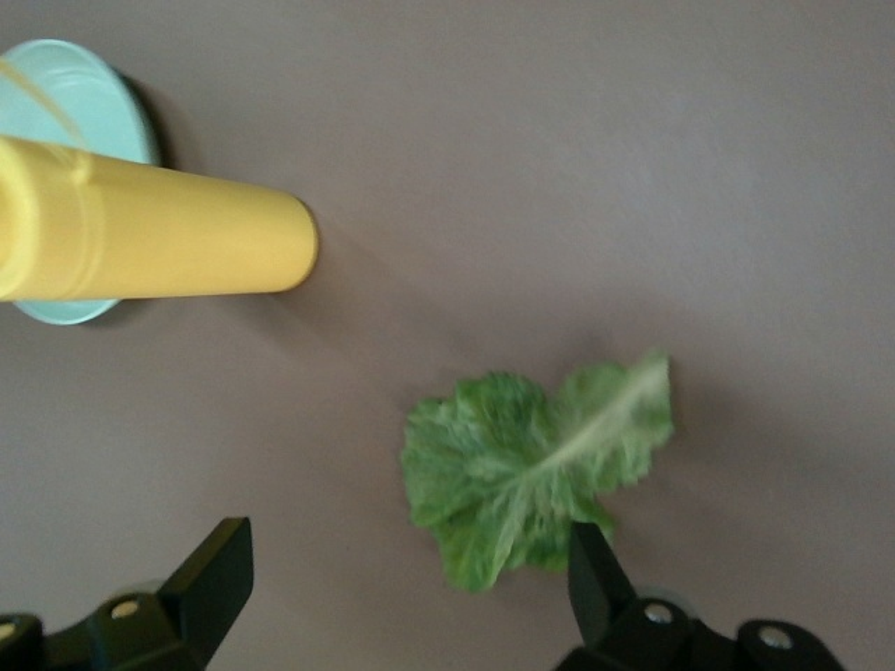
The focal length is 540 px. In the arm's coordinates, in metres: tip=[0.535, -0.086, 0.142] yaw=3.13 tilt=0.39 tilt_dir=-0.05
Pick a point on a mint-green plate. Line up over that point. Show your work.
Mint-green plate: at (70, 73)
Where the gripper would land: (524, 423)
Offset right in the picture ≈ -0.327 m
Offset up in the picture ≈ 0.228 m
Picture right, in the arm's axes = (cos(yaw), sin(yaw)) = (cos(3.13), sin(3.13)) = (-1.000, 0.012)
Picture up, in the arm's axes = (-sin(yaw), cos(yaw)) = (-0.012, -1.000)
Move = offset right × picture right + offset up × picture up = -0.327 × (-1.000, 0.012) + 0.228 × (-0.012, -1.000) = (0.324, -0.232) m
Goal = tip + move = (0.535, -0.086) + (0.324, -0.232) = (0.859, -0.318) m
Distance to move = √(0.324² + (-0.232)²) = 0.398 m
Lined up before the move (within 0.02 m)? 0.398 ≥ 0.02, so no
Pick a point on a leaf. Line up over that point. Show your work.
Leaf: at (508, 464)
Where the gripper would land: (524, 423)
Offset right in the picture ≈ -0.007 m
Offset up in the picture ≈ -0.020 m
Picture right, in the arm's axes = (cos(yaw), sin(yaw)) = (cos(3.13), sin(3.13)) = (-1.000, 0.012)
Picture up, in the arm's axes = (-sin(yaw), cos(yaw)) = (-0.012, -1.000)
Move = offset right × picture right + offset up × picture up = -0.007 × (-1.000, 0.012) + (-0.020) × (-0.012, -1.000) = (0.007, 0.020) m
Goal = tip + move = (0.535, -0.086) + (0.007, 0.020) = (0.542, -0.066) m
Distance to move = √(0.007² + 0.020²) = 0.021 m
Lined up before the move (within 0.02 m)? 0.021 ≥ 0.02, so no
